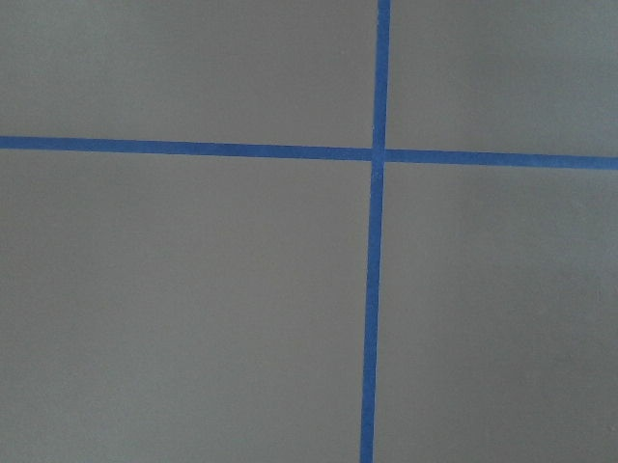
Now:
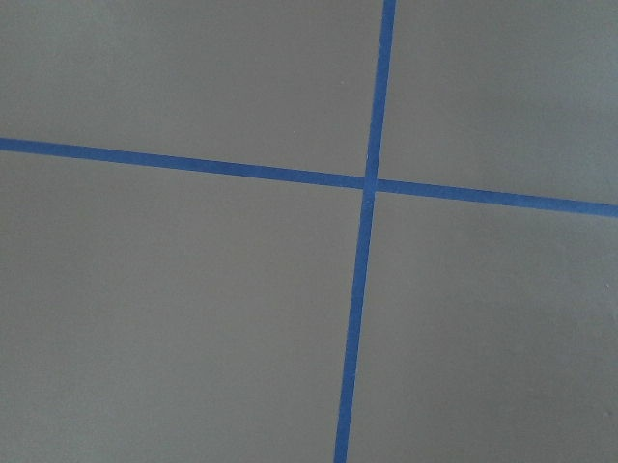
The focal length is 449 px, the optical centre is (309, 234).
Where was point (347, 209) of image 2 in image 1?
[356, 183]
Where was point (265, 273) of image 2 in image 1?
[277, 254]
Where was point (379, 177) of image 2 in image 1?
[386, 147]
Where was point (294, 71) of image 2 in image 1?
[292, 45]
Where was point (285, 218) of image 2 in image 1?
[294, 196]
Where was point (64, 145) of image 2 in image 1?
[63, 138]
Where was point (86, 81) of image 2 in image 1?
[81, 71]
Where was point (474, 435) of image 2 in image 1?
[502, 403]
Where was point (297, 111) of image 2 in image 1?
[298, 85]
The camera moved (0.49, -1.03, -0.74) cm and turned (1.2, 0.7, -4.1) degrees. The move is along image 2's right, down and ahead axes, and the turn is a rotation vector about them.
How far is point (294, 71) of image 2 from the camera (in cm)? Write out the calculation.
In image 1: (292, 45)
Lens distortion: small
Corrected for the turn = (292, 45) rotated by (-1.2, -0.7, 4.1) degrees = (300, 55)
Shift in y = 55 − 71 = -16 px
Pixels from centre = 55 − 234 = -179 px
Depth = (focal length × move down − pixels from centre × move ahead) / shift = (449 × (-1.03) − (-179) × (-0.74)) / (-16) = (-462.47 − 132.46) / (-16) = -594.93 / (-16) = 37.2 cm
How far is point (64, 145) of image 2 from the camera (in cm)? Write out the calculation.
In image 1: (63, 138)
Lens distortion: small
Corrected for the turn = (63, 138) rotated by (-1.2, -0.7, 4.1) degrees = (64, 130)
Shift in y = 130 − 145 = -15 px
Pixels from centre = 130 − 234 = -104 px
Depth = (focal length × move down − pixels from centre × move ahead) / shift = (449 × (-1.03) − (-104) × (-0.74)) / (-15) = (-462.47 − 76.96) / (-15) = -539.43 / (-15) = 36.0 cm
